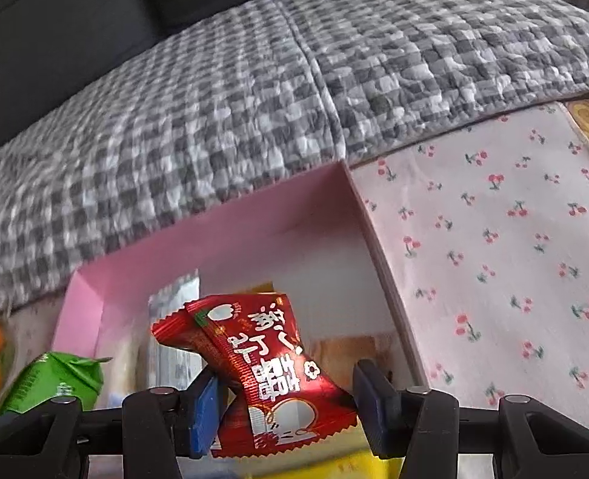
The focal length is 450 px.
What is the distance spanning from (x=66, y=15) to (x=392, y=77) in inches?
27.36

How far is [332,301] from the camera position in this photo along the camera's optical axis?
293mm

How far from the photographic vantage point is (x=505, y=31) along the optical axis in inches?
13.75

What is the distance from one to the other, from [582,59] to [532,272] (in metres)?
0.22

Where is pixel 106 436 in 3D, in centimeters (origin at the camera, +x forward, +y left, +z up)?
(8.2, 3.9, -4.0)

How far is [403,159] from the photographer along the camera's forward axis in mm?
347

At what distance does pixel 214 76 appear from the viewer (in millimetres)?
475

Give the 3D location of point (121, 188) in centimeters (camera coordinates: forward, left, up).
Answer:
(39.4, 15.9, 4.8)

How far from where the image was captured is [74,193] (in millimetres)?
409

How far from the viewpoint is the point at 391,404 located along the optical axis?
9.6cm

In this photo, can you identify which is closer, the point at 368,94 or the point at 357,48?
the point at 368,94

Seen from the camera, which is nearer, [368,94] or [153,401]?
[153,401]

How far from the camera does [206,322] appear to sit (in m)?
0.13

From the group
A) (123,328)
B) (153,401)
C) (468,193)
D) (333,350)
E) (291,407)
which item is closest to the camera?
(153,401)

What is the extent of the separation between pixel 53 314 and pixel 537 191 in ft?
1.45

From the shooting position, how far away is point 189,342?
135 millimetres

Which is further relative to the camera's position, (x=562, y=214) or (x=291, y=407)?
(x=562, y=214)

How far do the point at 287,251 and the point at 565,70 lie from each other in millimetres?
286

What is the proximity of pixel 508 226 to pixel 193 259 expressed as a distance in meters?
0.24

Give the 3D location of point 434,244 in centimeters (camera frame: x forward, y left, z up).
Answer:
(29.5, -9.4, -0.3)

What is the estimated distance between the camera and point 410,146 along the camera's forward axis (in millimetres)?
353

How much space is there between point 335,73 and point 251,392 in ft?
1.08

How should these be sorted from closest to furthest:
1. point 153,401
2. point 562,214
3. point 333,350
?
point 153,401, point 333,350, point 562,214
